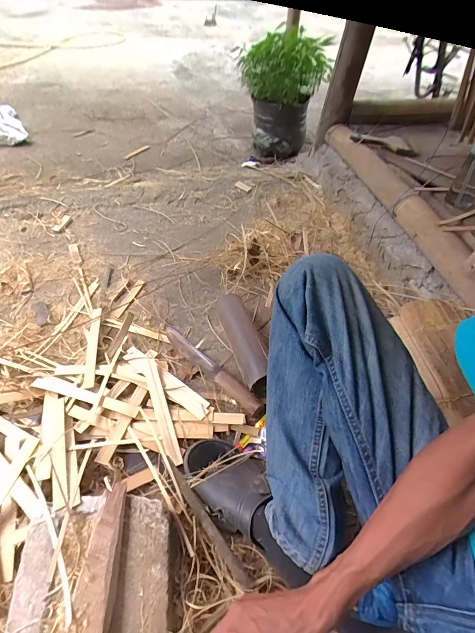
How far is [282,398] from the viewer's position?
48.9 centimetres

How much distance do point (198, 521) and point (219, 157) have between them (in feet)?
4.46

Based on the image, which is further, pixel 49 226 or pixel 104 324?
pixel 49 226

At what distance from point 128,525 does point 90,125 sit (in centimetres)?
162.7

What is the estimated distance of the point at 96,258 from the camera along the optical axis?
3.173 ft

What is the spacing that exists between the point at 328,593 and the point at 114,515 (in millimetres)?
301

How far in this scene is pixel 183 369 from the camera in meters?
0.77

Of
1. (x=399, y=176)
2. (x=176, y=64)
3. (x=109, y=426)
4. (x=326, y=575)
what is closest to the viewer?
(x=326, y=575)

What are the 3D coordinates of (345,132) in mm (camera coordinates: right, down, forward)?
(346, -589, 1112)

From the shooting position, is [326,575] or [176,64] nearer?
[326,575]

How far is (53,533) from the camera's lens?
48.4cm

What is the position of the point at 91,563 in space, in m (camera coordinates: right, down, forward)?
(-0.189, 0.319, 0.449)

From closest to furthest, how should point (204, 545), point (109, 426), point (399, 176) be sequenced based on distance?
point (204, 545), point (109, 426), point (399, 176)

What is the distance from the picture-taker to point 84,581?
0.43 metres

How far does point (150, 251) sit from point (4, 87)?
1570 mm

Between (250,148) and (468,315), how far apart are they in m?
1.14

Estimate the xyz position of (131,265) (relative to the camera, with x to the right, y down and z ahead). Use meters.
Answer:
(-0.295, -0.142, 0.963)

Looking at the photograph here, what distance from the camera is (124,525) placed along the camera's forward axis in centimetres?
49.8

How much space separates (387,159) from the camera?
1.04 m

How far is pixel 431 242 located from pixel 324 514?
68.3cm

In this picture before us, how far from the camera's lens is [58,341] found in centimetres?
78.7

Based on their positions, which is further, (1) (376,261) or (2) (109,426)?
(1) (376,261)

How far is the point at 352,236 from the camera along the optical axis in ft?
3.64
